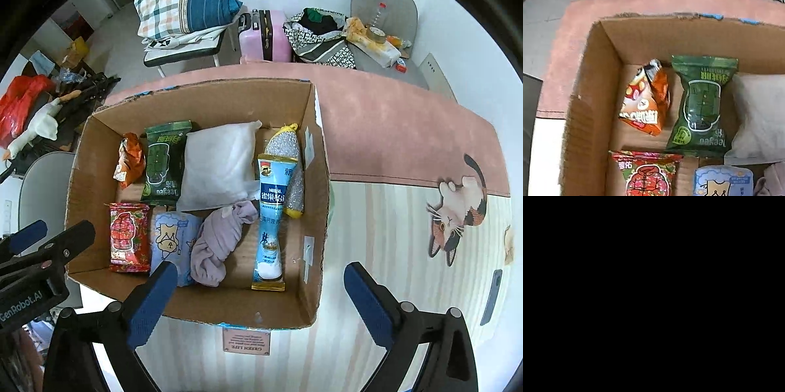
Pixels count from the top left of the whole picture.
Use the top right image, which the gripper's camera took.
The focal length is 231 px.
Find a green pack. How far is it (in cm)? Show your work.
Pixel: (703, 107)
Edge pixels: (698, 157), (705, 55)
Apparent span = √((705 - 698)² + (157 - 55)²) = 102 px
Real span ≈ 12.3 cm
Depth = focal length × real span / apparent span = 231 × 12.3 / 102 = 27.9 cm
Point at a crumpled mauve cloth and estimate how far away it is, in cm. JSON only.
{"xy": [776, 189], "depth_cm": 23.5}
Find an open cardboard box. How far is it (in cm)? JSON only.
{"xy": [588, 118], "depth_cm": 22.6}
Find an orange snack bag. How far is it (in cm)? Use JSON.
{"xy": [644, 99], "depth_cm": 24.5}
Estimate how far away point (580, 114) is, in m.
0.21
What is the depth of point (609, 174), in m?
0.28
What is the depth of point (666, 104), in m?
0.28
